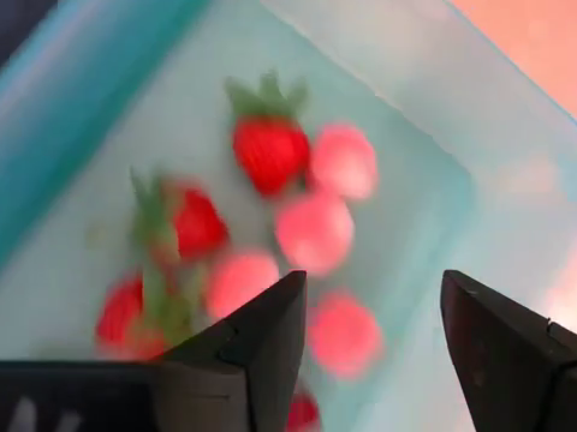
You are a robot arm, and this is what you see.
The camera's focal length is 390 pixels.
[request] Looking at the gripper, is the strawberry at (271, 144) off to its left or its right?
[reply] From what I can see, left.
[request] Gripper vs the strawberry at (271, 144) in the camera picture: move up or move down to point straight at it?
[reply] It has to go up to point at the strawberry at (271, 144).
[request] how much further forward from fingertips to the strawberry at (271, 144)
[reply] About 6.1 centimeters, forward only.
